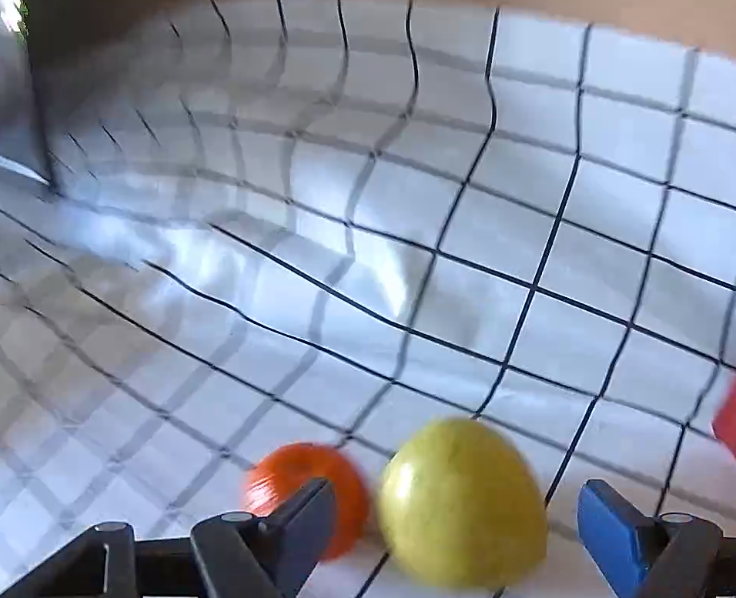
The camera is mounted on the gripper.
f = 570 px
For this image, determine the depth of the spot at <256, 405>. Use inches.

11.0 inches.

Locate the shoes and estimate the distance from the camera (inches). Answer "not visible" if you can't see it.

not visible

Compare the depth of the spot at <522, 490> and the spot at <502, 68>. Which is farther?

The spot at <502, 68>.

